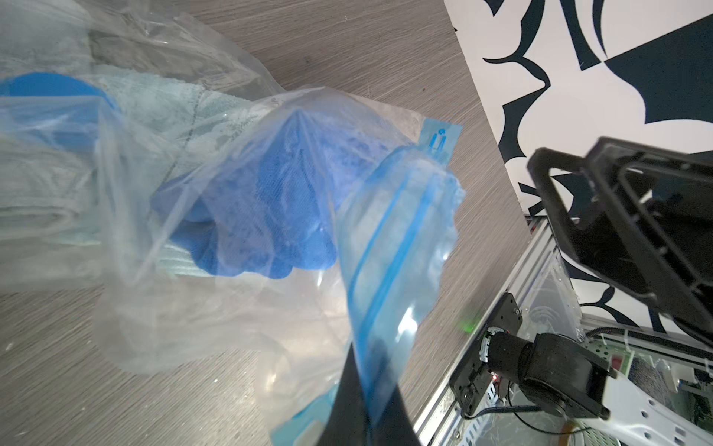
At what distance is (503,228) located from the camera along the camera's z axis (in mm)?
490

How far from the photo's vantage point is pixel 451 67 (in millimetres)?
439

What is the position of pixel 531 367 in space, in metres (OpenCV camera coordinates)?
(0.217, 0.186, 0.323)

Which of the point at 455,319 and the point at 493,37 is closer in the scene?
the point at 455,319

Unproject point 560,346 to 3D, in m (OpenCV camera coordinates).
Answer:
(0.251, 0.158, 0.318)

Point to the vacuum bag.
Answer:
(192, 328)

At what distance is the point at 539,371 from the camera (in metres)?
0.31

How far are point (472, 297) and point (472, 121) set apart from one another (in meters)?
0.29

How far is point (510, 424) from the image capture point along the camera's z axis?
0.45m

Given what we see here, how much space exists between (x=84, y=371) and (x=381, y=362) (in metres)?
0.25

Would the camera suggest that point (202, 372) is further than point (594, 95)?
No

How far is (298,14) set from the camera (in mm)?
294

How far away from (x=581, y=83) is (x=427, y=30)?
265mm

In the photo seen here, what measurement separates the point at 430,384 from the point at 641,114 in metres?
0.49

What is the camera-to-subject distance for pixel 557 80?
0.43 metres

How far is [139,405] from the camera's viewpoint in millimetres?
203

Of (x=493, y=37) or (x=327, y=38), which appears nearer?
(x=327, y=38)

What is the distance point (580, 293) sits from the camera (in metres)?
0.61
